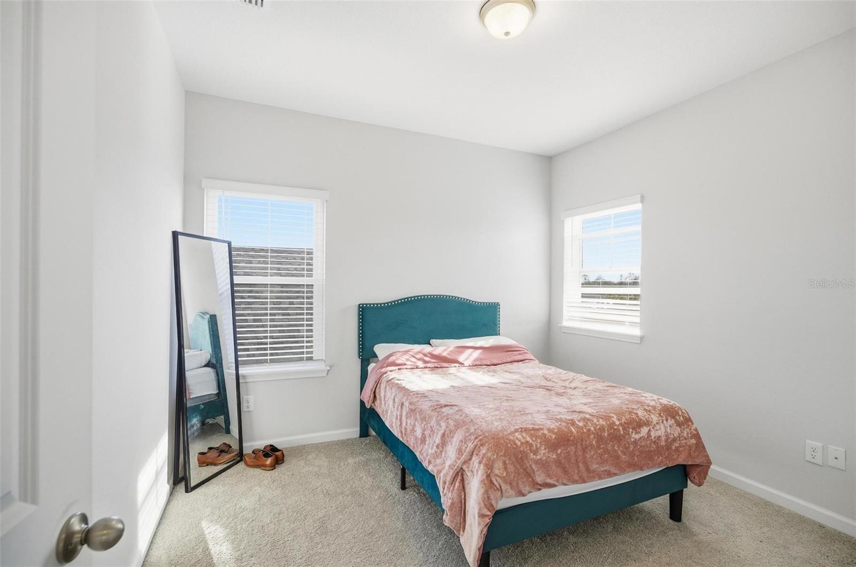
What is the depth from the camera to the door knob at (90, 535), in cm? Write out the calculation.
Edges: (55, 546), (124, 523)
Real size across the view ~ 11.8 cm
Size in the image = sqrt((124 - 55)**2 + (546 - 523)**2) = 73 px
Focal length ~ 380 px
Depth = focal length * real size / size in the image = 380 * 11.8 / 73 = 61.4 cm
